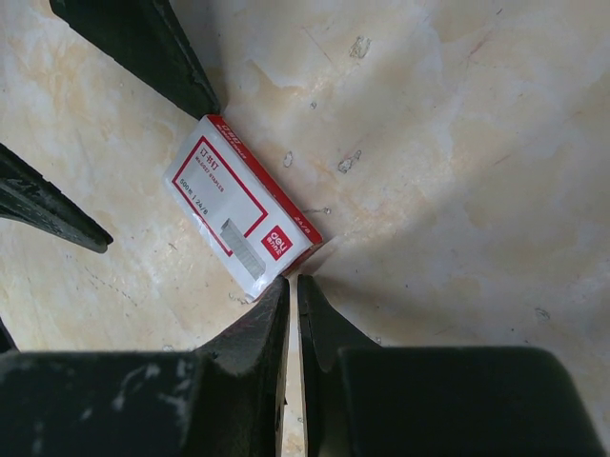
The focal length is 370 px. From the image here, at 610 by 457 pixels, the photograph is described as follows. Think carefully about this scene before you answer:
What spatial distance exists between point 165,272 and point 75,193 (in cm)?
8.1

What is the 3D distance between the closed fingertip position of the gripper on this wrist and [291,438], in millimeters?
80

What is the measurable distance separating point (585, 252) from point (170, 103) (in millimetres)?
169

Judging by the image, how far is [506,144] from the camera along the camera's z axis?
0.360 ft

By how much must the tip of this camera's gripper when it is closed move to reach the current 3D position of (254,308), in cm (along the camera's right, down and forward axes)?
(-1.0, 0.2, -4.4)

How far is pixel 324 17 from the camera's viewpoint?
0.129 meters

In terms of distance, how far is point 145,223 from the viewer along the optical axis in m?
0.194

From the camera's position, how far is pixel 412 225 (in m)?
0.128

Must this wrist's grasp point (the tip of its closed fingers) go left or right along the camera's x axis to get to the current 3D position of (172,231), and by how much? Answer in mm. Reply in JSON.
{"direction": "left", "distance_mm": 62}

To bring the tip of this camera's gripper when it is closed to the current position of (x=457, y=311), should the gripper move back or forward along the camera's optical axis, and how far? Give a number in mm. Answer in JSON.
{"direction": "back", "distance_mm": 23}

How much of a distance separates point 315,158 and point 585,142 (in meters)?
0.083

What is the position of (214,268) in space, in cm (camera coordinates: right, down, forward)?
(-4.2, 1.8, 17.6)

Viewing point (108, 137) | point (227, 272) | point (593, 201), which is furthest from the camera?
point (108, 137)

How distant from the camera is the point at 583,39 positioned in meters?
0.097

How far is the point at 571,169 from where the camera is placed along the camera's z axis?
4.07 inches

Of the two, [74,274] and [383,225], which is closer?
[383,225]

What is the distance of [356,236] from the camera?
5.44 inches

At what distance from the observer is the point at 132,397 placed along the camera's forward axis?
3.1 centimetres

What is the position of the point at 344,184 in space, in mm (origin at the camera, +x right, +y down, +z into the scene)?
(15, -17, 137)

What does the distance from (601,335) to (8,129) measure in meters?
0.327

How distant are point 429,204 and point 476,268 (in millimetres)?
26

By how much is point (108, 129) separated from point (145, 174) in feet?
0.114

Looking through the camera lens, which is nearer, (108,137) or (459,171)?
(459,171)

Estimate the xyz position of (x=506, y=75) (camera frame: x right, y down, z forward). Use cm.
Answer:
(5.8, -4.5, 10.7)

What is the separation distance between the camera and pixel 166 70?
0.473ft

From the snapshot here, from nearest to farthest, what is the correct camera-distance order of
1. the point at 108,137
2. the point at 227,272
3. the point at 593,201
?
the point at 593,201 < the point at 227,272 < the point at 108,137

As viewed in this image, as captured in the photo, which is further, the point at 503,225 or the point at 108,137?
the point at 108,137
